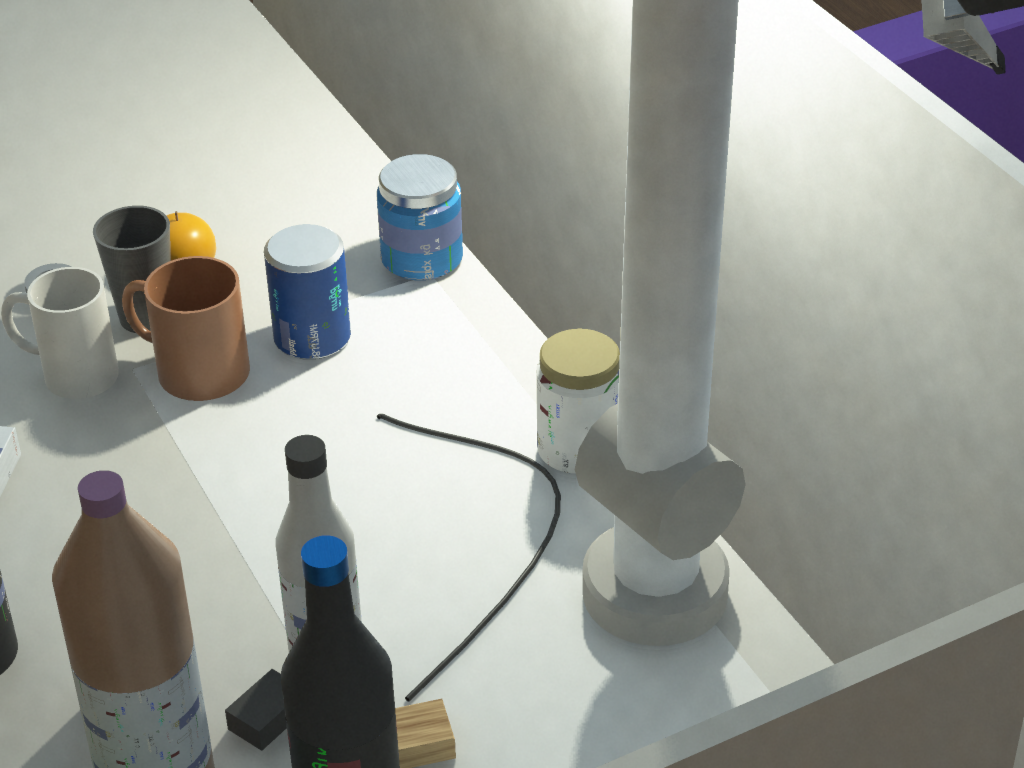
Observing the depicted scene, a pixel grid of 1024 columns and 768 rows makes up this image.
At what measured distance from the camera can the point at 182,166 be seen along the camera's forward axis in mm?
2237

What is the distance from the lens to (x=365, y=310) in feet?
6.692

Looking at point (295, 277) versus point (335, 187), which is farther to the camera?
point (335, 187)

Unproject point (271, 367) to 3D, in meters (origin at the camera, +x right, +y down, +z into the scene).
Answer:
(-0.226, -0.016, 1.975)

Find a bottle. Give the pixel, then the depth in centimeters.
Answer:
(337, 674), 139.2 centimeters

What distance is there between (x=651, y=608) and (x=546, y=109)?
0.895 metres

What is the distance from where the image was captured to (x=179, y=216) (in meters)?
2.057

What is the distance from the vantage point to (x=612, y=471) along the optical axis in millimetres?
1627

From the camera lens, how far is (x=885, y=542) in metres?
2.030

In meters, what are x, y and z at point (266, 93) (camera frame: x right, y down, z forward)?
(-0.275, -0.325, 2.346)

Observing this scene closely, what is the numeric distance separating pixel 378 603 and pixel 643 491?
26.8 cm

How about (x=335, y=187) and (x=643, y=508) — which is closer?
(x=643, y=508)

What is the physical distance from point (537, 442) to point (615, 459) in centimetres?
24.5

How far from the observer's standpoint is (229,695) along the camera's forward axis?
1.662 meters

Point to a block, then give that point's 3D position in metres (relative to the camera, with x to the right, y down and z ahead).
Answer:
(259, 712), at (-0.195, 0.253, 1.618)

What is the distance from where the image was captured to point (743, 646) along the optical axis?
169.3 centimetres

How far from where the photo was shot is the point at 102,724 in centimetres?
148.8

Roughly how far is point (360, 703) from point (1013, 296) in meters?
0.660

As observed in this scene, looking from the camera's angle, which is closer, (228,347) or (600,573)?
(600,573)
